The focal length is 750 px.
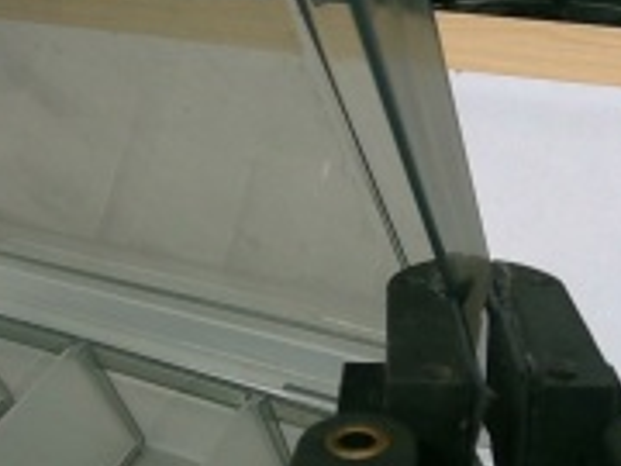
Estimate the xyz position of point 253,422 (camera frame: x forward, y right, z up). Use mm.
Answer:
(154, -11, -39)

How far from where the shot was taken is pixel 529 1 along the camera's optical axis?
1.756 metres

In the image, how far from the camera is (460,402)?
75 millimetres

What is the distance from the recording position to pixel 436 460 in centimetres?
7.6

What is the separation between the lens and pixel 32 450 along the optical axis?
0.172m

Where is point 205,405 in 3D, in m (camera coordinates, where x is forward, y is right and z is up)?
(0.179, -0.024, -0.041)

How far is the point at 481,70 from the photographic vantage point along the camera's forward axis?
37.1 cm

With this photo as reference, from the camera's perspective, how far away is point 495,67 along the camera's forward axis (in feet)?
1.216

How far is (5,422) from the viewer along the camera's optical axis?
16.5cm

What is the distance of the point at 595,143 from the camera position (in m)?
0.270

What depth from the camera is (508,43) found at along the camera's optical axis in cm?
38.7

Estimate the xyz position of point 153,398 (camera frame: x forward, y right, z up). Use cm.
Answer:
(18.5, -3.7, -4.0)
